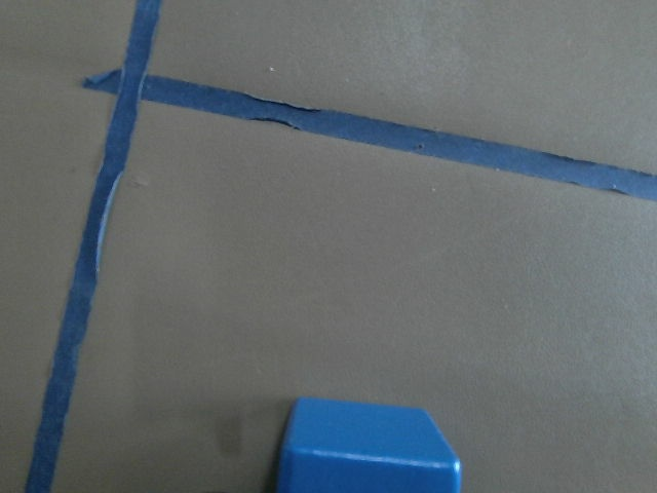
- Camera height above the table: 7.1 in
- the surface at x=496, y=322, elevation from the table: 0.0 in
